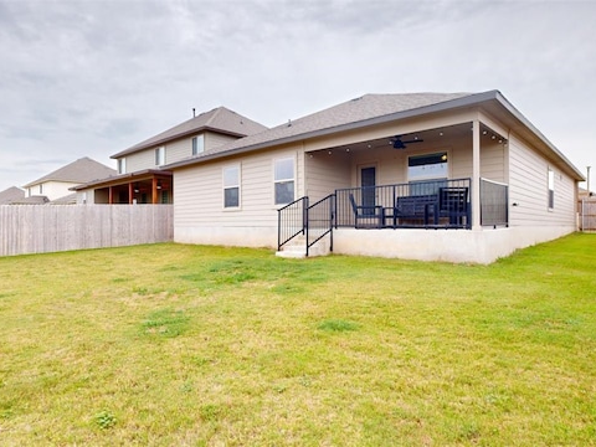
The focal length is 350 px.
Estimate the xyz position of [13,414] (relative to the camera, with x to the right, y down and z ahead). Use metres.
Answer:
(-1.76, 1.17, 2.04)

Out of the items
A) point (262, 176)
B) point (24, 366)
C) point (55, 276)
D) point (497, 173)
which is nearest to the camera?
point (24, 366)

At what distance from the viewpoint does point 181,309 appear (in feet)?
13.9

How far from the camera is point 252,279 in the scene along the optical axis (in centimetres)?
596

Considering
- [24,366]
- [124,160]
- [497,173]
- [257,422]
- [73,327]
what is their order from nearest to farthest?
[257,422] < [24,366] < [73,327] < [497,173] < [124,160]

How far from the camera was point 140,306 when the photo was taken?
14.6 feet

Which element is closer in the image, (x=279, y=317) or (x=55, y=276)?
(x=279, y=317)

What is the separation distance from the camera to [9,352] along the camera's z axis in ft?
9.76

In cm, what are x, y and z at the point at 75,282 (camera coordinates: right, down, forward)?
(-409, 108, 613)

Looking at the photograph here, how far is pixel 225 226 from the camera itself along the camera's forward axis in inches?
467

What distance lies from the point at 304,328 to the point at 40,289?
4814 mm

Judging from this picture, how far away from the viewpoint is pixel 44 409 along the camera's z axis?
2087mm

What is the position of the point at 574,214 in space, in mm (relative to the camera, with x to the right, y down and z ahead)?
(13332, -457, 17966)

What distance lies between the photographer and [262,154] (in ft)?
35.7

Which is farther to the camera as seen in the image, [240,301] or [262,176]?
[262,176]

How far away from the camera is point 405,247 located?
7911 mm

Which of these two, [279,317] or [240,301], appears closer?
[279,317]

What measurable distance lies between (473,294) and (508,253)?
180 inches

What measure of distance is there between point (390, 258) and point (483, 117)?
135 inches

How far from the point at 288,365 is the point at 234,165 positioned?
9.72 m

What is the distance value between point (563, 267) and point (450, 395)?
6328 millimetres

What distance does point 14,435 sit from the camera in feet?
6.01

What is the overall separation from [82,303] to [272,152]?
7.21m
